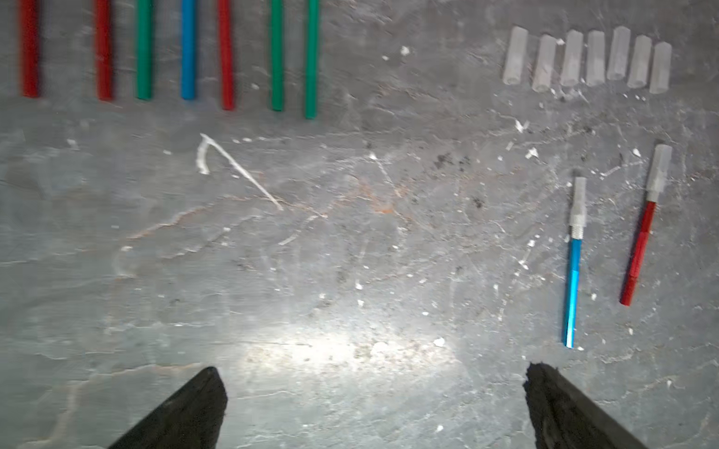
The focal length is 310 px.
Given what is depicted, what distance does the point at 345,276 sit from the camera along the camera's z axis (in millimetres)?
240

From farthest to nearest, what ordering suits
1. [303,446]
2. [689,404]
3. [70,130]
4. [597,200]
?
1. [689,404]
2. [597,200]
3. [303,446]
4. [70,130]

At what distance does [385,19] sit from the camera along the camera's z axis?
22.3 centimetres

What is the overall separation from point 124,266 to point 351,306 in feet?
0.509

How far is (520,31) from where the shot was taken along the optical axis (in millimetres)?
240

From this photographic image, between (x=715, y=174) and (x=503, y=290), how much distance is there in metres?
0.254

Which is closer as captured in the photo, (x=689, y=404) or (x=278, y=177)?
(x=278, y=177)

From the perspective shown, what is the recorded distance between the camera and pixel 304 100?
221mm

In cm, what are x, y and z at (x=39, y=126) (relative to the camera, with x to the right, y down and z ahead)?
(-19.5, -5.6, 19.9)

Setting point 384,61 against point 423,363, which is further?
point 423,363

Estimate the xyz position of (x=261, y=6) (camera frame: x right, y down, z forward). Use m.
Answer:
(-0.066, -0.138, 0.209)

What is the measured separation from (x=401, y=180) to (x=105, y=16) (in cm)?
21.1

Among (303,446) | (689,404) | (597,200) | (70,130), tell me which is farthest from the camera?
(689,404)

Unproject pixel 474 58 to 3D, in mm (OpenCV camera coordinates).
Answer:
(91, -123, 237)

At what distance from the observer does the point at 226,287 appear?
227mm

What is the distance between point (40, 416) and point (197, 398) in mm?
222

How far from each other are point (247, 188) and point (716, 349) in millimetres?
492

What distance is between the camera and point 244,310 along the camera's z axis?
9.09 inches

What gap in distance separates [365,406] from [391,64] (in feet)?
0.822

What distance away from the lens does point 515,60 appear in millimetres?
243

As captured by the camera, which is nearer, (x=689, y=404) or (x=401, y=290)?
(x=401, y=290)

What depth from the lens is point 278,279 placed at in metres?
0.232

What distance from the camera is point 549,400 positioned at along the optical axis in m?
0.084
